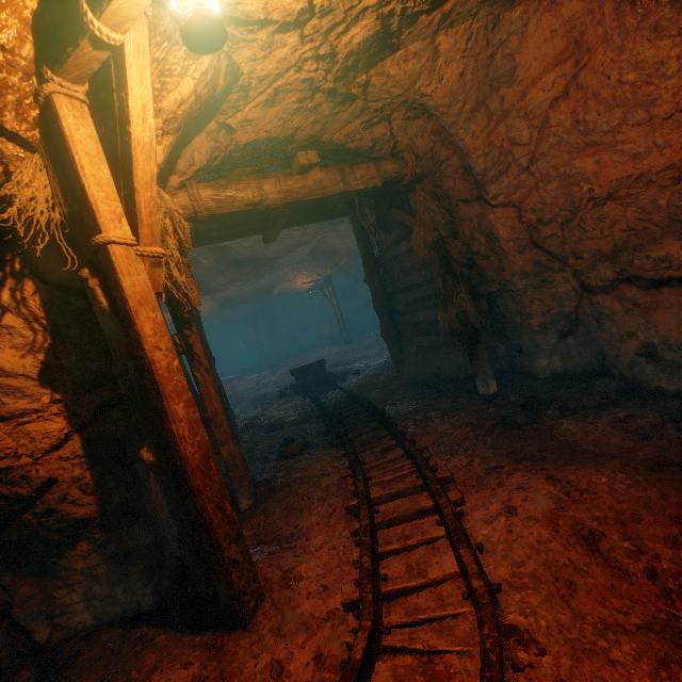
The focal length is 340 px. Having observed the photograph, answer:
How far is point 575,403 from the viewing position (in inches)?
178

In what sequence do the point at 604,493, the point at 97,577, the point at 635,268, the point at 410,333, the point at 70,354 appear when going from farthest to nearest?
the point at 410,333
the point at 635,268
the point at 97,577
the point at 70,354
the point at 604,493

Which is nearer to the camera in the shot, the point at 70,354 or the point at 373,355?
the point at 70,354

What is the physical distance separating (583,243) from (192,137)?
4.87 m

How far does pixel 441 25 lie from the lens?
3.55 metres

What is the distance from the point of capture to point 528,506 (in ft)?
8.67

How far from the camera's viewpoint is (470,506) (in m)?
3.05

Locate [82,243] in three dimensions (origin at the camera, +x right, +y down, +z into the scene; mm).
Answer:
(-1874, -707, 2473)

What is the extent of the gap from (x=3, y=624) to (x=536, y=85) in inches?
295

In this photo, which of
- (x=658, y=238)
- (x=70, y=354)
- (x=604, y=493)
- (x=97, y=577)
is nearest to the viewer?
(x=604, y=493)

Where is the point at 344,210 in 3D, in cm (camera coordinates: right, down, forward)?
(8, -291, 761)

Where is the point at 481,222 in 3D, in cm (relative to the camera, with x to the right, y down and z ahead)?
(220, -186, 534)

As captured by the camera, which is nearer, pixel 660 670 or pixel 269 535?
pixel 660 670

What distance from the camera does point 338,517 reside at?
3.65 metres

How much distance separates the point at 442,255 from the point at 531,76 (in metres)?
2.33

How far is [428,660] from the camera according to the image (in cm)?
189

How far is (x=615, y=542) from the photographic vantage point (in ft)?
7.09

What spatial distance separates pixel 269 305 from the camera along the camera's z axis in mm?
29000

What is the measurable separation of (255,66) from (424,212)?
3.17 metres

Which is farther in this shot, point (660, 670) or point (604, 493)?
point (604, 493)

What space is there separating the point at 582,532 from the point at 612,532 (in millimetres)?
168

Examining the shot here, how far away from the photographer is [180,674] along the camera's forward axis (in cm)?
236

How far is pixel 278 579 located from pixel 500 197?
5154 millimetres
